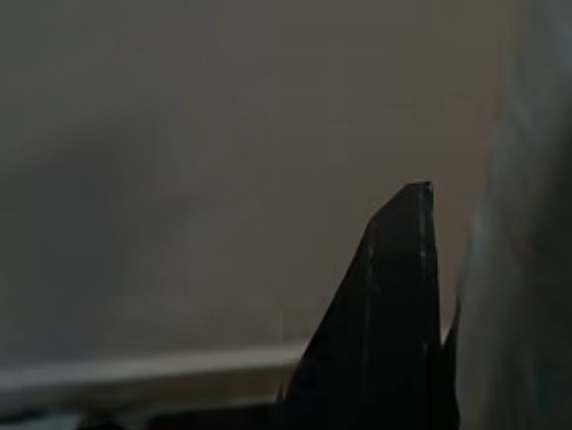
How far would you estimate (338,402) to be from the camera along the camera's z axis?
7.2 centimetres

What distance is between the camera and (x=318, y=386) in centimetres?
7.4

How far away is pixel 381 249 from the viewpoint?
84 millimetres

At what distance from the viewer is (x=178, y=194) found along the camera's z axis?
50.7 centimetres

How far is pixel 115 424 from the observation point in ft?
2.452

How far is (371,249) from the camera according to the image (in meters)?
0.085

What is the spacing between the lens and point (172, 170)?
48.6 centimetres
